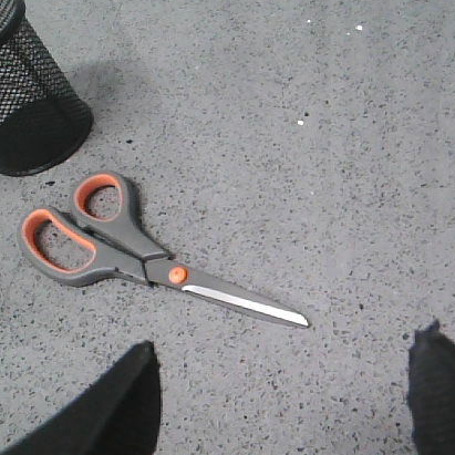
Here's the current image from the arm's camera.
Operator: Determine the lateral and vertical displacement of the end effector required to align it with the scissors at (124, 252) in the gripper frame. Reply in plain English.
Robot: Move the gripper 0.093 metres left and 0.054 metres down.
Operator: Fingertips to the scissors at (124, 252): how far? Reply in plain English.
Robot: Around 0.224 metres, I'd say.
